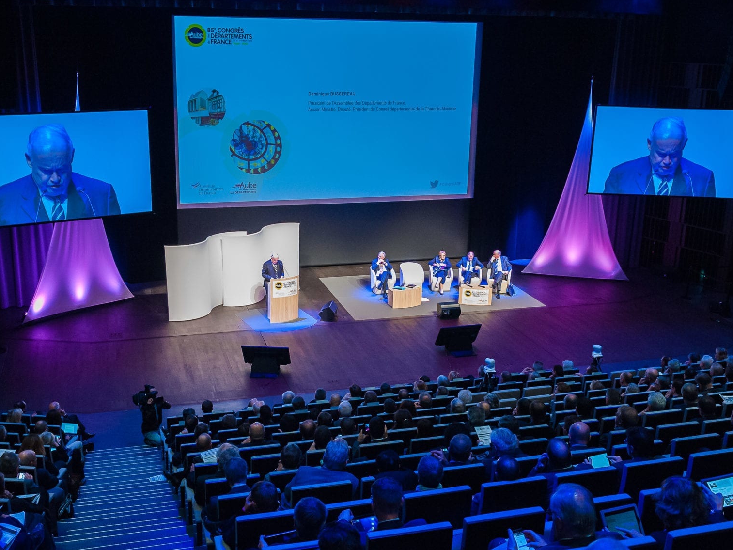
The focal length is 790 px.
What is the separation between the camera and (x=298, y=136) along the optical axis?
15144 mm

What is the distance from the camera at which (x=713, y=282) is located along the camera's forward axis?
52.8 ft

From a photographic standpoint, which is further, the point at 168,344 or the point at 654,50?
the point at 654,50

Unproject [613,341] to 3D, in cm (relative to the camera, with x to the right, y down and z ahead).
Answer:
(386, 105, 1249)

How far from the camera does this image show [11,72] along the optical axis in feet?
41.0

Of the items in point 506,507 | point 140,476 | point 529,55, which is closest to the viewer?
point 506,507

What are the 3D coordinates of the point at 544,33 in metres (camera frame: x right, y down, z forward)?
(3.65, -4.96, 16.37)

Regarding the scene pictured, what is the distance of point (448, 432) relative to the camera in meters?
6.13

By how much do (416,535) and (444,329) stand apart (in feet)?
27.1

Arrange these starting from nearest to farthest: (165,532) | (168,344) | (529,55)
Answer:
(165,532) < (168,344) < (529,55)

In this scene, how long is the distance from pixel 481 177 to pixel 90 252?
8065 millimetres

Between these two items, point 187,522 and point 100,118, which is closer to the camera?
point 187,522

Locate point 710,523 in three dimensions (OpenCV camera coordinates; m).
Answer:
(1.44, 1.04, 3.35)

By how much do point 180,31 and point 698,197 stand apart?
10168 millimetres

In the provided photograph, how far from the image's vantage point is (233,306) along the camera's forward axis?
1391cm

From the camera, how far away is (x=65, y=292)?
13362 millimetres

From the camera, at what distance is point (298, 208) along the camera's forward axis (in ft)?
52.6

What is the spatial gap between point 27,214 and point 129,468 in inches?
215

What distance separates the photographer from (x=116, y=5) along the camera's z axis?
1340 centimetres

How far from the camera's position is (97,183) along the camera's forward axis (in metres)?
12.6

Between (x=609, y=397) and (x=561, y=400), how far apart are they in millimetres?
645

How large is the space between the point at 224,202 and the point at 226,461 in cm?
1058
